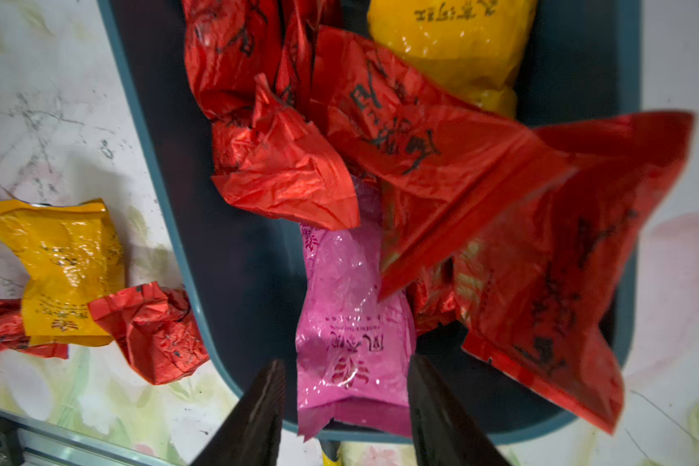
Operator: Give the distance from the end effector fingertips to the yellow tea bag near (65,245).
Robot: 7.9 inches.
